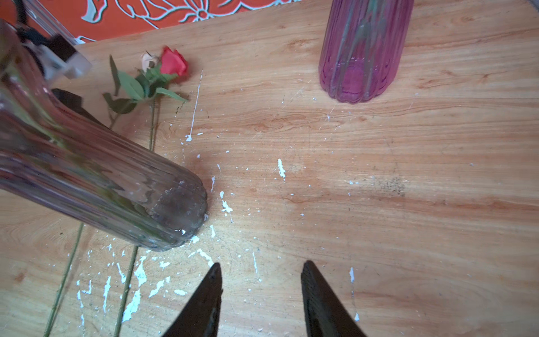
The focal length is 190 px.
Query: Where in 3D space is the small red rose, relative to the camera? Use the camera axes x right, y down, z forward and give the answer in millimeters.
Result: (-177, -185, 375)
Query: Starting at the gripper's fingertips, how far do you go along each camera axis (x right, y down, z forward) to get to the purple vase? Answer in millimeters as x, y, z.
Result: (121, -172, 139)
